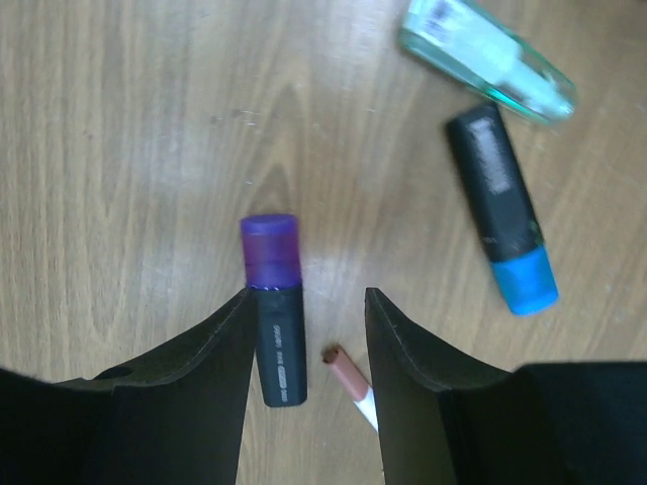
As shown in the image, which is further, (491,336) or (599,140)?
(491,336)

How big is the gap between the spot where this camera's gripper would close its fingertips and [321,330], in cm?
6.8

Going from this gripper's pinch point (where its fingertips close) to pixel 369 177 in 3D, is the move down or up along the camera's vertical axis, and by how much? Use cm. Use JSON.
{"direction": "up", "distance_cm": 5.1}

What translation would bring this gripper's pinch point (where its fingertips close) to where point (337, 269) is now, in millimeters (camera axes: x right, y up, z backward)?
(12, 7, -52)

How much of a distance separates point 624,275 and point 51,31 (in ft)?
0.980

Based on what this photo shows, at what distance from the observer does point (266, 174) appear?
183 millimetres

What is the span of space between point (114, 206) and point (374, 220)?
4.82 inches

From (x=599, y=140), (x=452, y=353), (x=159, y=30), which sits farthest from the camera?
(x=599, y=140)

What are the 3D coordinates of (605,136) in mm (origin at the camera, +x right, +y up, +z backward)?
(135, 52, -189)

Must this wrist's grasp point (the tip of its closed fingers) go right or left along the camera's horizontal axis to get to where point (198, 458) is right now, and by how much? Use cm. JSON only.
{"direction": "left", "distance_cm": 2.0}

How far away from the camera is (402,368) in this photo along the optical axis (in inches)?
3.10

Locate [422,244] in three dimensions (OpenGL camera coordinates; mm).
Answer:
(48, 0, -200)

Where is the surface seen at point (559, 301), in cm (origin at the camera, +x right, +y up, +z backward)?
(12.9, -3.1, -21.7)

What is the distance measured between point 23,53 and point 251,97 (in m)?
0.093

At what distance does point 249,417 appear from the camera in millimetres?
227

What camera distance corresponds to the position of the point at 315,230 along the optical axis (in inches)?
7.63

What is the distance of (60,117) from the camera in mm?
169

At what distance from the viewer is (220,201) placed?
18.6cm

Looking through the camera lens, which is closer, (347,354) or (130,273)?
(130,273)

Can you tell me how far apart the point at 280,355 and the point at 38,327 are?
124 millimetres

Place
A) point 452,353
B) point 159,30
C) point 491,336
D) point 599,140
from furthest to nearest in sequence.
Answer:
point 491,336 > point 599,140 > point 159,30 > point 452,353

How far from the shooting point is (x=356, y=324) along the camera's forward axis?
0.212m

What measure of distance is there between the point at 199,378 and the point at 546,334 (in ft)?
0.688

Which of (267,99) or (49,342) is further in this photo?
(49,342)

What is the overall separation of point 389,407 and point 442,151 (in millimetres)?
129

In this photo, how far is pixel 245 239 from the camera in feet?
0.582

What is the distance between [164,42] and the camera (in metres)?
0.163
